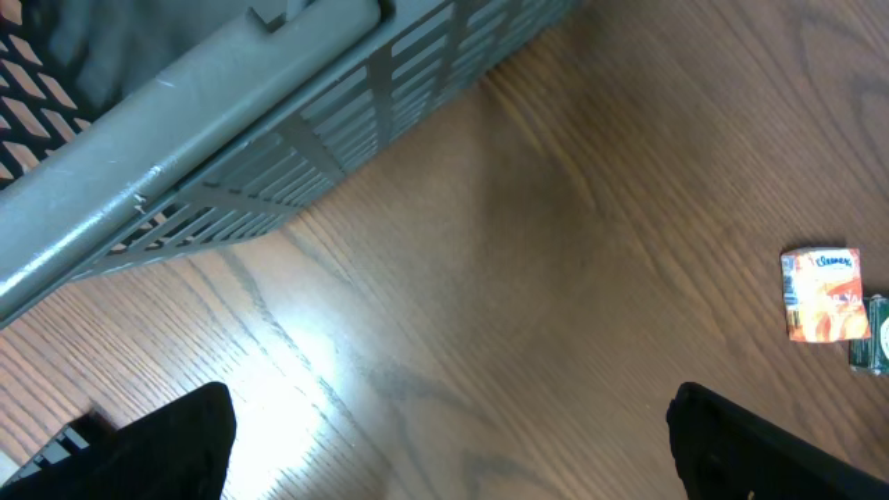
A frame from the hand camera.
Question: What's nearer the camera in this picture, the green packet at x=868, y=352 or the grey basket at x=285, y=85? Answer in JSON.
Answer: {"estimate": "grey basket"}

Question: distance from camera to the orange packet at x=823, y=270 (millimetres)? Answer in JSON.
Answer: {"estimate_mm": 355}

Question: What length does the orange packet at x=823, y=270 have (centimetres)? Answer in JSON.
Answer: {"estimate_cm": 7.3}

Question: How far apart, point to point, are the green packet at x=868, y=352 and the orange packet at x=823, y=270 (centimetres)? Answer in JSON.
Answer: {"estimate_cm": 8.6}

